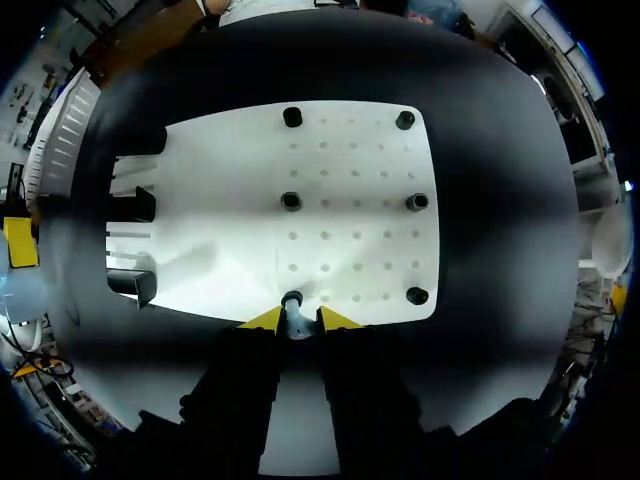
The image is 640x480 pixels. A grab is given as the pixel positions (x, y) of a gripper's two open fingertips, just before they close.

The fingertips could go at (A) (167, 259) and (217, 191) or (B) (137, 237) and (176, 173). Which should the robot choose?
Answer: B

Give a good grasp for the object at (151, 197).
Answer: [[154, 246], [157, 171]]

